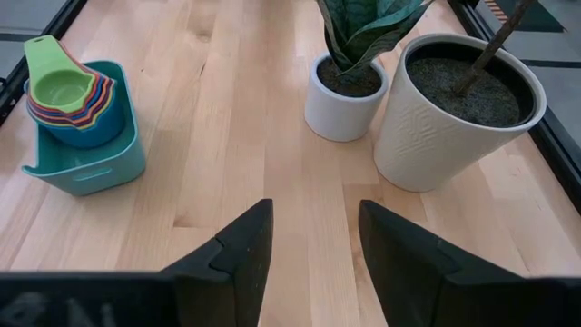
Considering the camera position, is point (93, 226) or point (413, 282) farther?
point (93, 226)

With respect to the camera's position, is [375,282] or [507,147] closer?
[375,282]

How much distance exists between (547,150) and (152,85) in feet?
1.871

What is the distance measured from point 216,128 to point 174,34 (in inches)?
8.92

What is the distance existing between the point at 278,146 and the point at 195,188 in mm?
115

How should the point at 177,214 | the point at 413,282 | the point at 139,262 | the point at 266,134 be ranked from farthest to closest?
the point at 266,134 > the point at 177,214 > the point at 139,262 > the point at 413,282

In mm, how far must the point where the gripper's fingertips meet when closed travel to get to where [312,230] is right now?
217

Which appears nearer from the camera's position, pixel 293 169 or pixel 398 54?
pixel 293 169

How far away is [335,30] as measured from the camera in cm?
29.7

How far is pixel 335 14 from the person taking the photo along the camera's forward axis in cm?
28.7

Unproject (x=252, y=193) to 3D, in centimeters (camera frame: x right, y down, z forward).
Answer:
(-4.1, 3.4, 33.8)

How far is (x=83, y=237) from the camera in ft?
0.964

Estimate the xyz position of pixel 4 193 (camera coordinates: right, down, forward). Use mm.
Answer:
(-308, 32, 314)

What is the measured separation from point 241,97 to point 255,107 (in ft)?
0.092

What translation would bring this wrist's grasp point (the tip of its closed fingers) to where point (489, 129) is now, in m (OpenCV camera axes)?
(0.151, -0.046, 0.123)

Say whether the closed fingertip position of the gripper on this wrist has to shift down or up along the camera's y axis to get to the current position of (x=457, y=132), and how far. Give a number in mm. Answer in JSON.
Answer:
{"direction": "up", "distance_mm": 45}

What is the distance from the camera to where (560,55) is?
99.27 inches

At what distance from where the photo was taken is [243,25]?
1.730 ft

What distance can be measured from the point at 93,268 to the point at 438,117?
34.5cm

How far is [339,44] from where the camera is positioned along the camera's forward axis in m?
0.306

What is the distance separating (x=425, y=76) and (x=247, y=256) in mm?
302

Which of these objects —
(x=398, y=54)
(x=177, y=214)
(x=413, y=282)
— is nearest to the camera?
(x=413, y=282)

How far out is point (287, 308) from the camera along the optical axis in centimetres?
27.3

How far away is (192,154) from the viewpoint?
1.185 feet

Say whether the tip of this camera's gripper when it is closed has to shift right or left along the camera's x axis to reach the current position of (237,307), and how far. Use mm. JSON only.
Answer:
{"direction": "left", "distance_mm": 20}

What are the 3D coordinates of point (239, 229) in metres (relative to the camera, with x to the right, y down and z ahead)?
(-0.013, 0.017, 0.075)

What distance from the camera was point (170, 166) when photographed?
0.349 m
